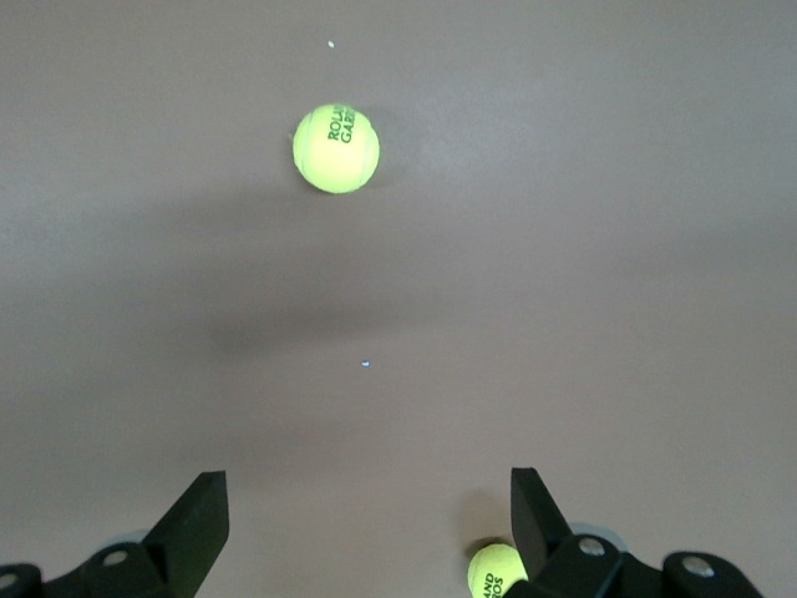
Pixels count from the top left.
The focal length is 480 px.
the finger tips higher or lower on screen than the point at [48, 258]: Lower.
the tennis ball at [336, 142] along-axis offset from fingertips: 21.4 centimetres.
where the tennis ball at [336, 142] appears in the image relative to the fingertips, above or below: Above.
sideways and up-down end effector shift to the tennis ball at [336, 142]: Left by 3.5 centimetres, up by 15.4 centimetres.
